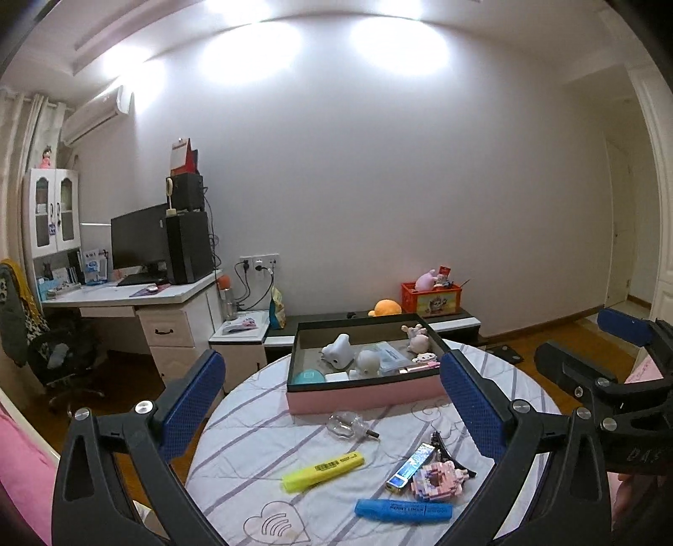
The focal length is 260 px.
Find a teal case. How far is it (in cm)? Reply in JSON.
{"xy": [309, 377], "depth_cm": 40.0}
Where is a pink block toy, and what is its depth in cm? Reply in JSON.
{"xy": [438, 481], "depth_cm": 19.3}
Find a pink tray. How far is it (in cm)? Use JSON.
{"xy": [366, 395], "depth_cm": 35.0}
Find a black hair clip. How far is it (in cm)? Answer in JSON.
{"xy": [442, 447], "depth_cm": 24.7}
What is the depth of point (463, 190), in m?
1.44
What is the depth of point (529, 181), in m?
1.42
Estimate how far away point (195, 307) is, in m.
1.11
